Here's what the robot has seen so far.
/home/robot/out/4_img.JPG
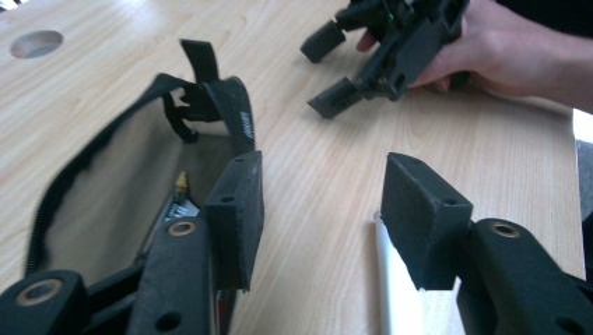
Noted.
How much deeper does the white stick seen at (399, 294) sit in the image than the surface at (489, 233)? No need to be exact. About 10 cm.
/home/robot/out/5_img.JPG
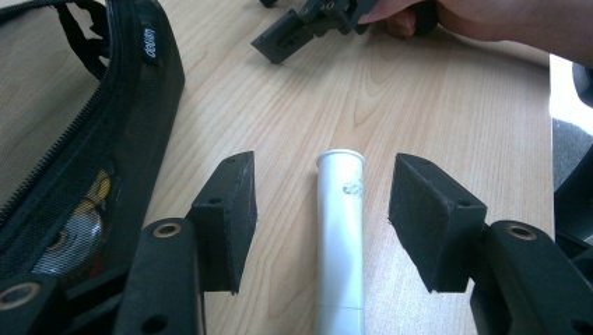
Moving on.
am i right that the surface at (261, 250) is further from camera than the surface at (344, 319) Yes
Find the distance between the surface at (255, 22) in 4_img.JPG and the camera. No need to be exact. That's 34 cm.
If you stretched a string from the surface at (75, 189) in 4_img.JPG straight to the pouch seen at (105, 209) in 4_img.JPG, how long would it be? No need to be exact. Close to 3 cm.
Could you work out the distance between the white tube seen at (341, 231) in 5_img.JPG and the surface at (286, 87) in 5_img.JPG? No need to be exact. Roughly 12 cm in a straight line.
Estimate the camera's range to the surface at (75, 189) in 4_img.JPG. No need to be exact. Maybe 14 cm.
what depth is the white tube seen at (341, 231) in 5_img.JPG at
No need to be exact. It's about 14 cm away.
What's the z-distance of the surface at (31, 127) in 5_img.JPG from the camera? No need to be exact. 19 cm.
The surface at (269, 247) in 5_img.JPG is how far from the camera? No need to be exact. The depth is 16 cm.
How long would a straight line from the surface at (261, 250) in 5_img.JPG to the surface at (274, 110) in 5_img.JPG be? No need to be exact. About 9 cm, straight-line.
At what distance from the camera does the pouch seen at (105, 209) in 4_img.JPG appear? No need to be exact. 17 cm.
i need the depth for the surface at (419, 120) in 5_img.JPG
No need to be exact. It's about 21 cm away.
